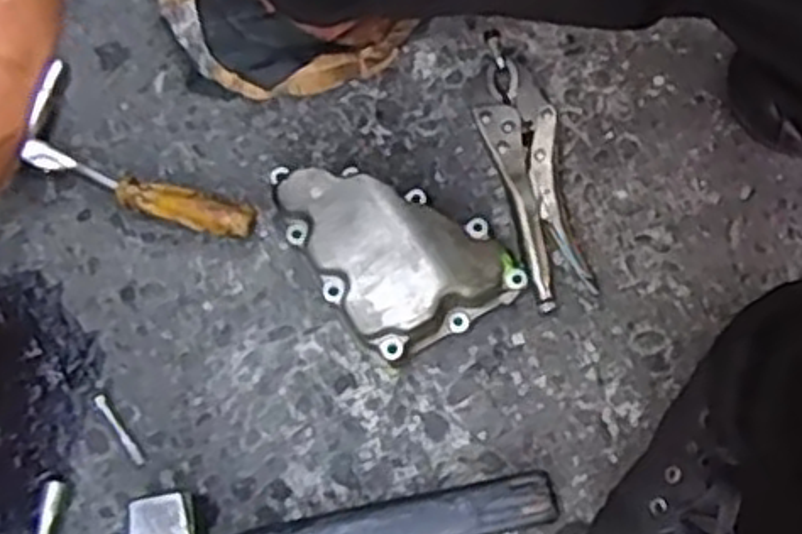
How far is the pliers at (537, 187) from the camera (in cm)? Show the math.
Edges: (496, 29), (586, 294)
Real size parallel to the image plane ≈ 18.8 cm
Apparent size = √((586 - 496)² + (294 - 29)²) = 280 px
Focal length ≈ 1050 px
Depth = focal length × real size / apparent size = 1050 × 18.8 / 280 = 70.5 cm
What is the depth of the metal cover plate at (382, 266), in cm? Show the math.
Edges: (277, 167), (417, 353)
Real size parallel to the image plane ≈ 15.0 cm
Apparent size = √((417 - 277)² + (353 - 167)²) = 233 px
Depth = focal length × real size / apparent size = 1050 × 15.0 / 233 = 67.6 cm
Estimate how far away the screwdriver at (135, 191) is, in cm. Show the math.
Edges: (21, 155), (254, 228)
Real size parallel to the image plane ≈ 16.2 cm
Apparent size = √((254 - 21)² + (228 - 155)²) = 244 px
Depth = focal length × real size / apparent size = 1050 × 16.2 / 244 = 69.7 cm
